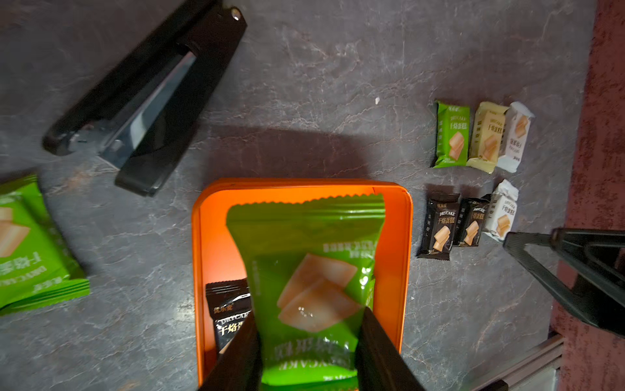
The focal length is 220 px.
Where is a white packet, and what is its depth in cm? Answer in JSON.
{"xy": [502, 208], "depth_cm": 32.8}
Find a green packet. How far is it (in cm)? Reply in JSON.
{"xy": [307, 246], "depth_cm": 7.0}
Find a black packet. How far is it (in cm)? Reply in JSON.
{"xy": [443, 205], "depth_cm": 28.0}
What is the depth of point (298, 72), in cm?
21.0
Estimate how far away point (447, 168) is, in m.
0.298
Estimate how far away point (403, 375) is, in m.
0.060
